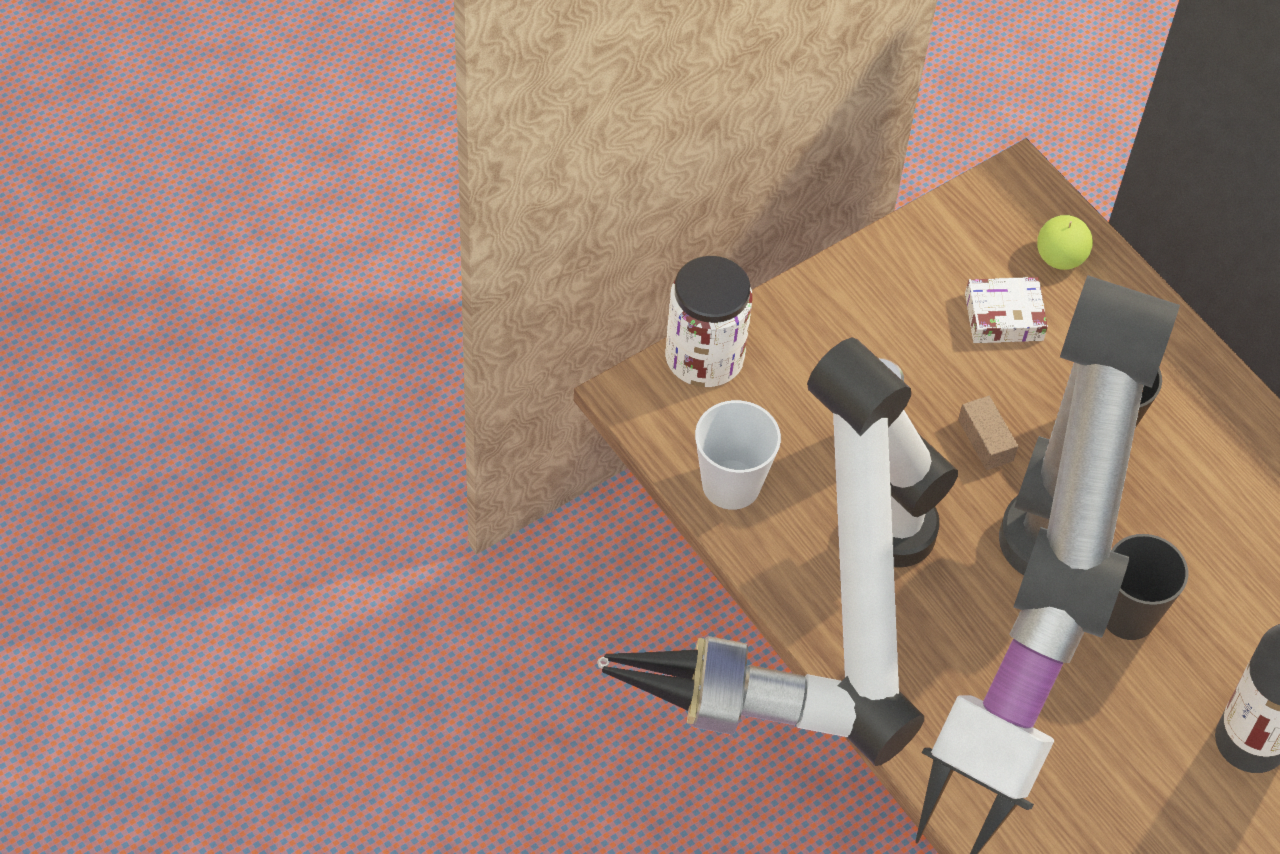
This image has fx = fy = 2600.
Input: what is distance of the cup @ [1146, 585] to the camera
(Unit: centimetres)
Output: around 278 centimeters
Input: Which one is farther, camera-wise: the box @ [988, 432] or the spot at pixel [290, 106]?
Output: the spot at pixel [290, 106]
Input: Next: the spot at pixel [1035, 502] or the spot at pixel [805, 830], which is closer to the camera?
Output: the spot at pixel [1035, 502]
